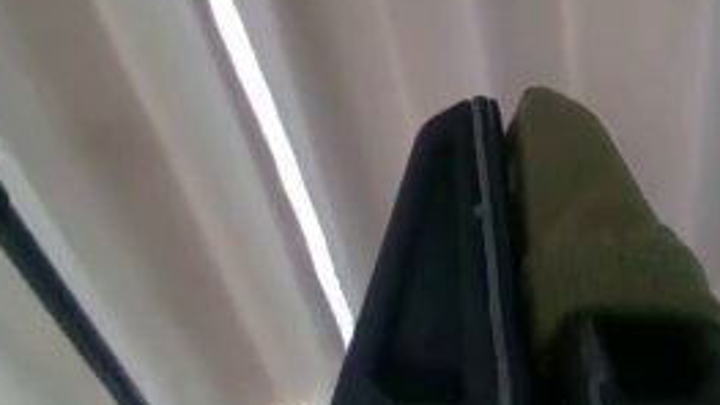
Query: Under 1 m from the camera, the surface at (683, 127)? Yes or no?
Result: Yes.
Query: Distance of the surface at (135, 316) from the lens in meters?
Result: Roughly 1.009 m.
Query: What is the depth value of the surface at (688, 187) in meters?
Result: Roughly 0.865 m.
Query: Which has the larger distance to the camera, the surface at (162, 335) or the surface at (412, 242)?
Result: The surface at (162, 335).
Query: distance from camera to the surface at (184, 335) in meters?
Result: Roughly 1.080 m.
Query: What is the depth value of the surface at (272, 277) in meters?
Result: Roughly 0.992 m.
